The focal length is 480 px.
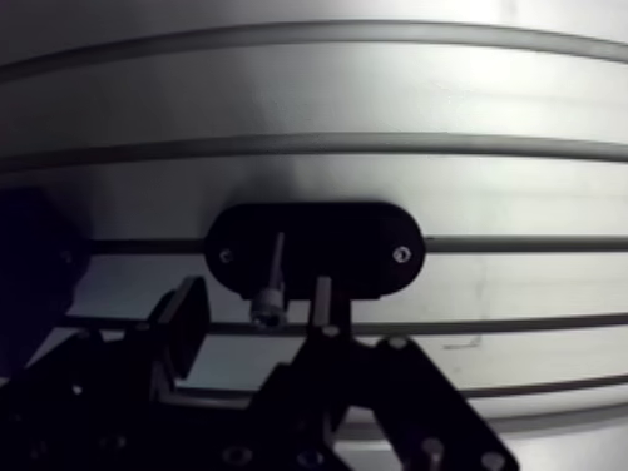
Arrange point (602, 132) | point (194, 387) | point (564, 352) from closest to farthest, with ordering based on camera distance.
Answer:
point (602, 132), point (564, 352), point (194, 387)

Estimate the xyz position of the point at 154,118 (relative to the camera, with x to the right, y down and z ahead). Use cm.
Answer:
(-7.4, -5.4, 21.0)

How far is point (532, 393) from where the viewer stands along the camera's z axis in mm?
266

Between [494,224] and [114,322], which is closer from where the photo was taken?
[494,224]

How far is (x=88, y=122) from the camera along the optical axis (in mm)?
213

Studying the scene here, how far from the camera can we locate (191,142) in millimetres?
220

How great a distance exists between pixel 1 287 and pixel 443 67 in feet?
0.739

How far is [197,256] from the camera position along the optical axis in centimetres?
24.0

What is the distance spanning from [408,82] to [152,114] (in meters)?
0.116

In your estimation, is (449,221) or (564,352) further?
(564,352)

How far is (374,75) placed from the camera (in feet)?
0.645

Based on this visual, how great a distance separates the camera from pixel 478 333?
248 millimetres

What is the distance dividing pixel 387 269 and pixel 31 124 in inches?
7.73

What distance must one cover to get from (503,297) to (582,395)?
0.352ft

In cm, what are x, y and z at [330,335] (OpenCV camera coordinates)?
(0.4, 2.7, 12.8)

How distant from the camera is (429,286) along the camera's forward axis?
0.237 meters

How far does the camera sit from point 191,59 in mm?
199

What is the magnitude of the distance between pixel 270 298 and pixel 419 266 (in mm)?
76

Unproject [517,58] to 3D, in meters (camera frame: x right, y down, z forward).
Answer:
(0.088, -0.079, 0.187)

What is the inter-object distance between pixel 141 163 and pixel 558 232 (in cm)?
20.9

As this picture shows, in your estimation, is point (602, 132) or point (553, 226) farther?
point (553, 226)

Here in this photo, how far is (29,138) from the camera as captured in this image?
0.713ft

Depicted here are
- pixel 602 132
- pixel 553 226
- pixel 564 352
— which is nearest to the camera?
pixel 602 132
